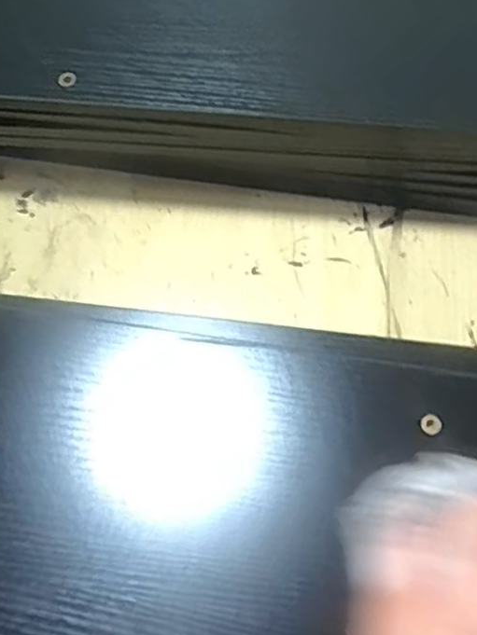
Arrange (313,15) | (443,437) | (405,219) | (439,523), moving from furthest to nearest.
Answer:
(405,219) → (313,15) → (443,437) → (439,523)

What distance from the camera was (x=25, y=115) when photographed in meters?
0.48

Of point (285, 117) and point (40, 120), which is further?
point (40, 120)

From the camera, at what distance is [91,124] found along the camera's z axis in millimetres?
483

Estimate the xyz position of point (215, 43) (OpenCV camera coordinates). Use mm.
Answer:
(-17, -195, 454)

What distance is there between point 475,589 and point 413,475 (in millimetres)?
71

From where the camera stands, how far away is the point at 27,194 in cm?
55.5

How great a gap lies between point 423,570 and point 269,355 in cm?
17.1

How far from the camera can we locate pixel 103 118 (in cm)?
47.4

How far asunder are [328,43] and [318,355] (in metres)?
0.22

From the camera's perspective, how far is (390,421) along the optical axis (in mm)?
429

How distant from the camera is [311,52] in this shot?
0.45 metres

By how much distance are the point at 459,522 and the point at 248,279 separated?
25.2cm

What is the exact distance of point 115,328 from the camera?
0.46 m

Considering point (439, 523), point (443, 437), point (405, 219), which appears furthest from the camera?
point (405, 219)

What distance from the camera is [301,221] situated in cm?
53.8

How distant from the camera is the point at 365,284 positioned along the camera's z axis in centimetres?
51.3

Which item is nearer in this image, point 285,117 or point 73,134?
point 285,117

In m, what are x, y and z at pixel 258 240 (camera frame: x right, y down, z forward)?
(0.016, -0.064, 0.534)

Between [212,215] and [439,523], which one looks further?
[212,215]

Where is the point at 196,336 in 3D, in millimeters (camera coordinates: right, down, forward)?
(-28, 12, 452)

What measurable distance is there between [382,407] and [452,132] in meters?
0.20

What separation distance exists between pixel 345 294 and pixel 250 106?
0.16 meters
